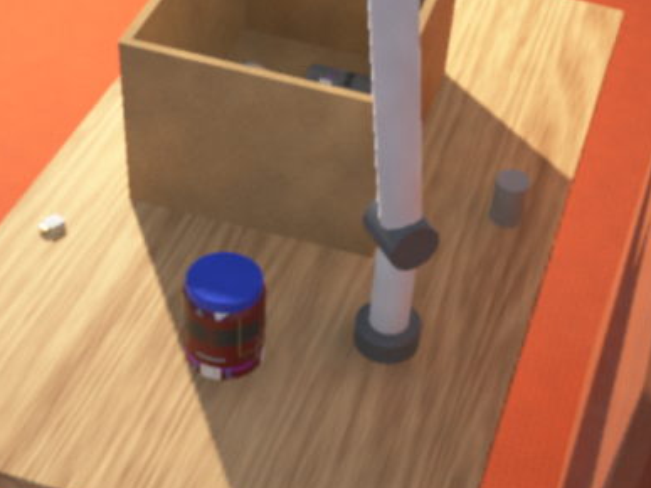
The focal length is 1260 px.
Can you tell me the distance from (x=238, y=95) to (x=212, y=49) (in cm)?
31.9

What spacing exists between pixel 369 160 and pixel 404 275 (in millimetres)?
162

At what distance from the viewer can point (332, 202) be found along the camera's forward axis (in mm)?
1440

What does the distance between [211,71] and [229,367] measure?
31.8 cm

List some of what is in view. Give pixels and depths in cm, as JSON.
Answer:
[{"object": "cylinder", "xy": [508, 199], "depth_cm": 150.1}]

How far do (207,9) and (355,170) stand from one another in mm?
356

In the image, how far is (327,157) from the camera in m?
1.399

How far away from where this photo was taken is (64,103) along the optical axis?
292.0 centimetres

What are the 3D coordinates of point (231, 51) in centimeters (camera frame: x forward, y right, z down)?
(176.1, -12.8, -26.3)

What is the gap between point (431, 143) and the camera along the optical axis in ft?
5.394

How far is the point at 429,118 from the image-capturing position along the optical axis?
168.4cm

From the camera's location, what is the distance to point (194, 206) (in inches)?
59.32

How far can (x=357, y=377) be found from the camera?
4.398ft

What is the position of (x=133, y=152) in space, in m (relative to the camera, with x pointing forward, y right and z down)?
(1.478, -0.219, -0.105)

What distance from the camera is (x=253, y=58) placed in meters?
1.753
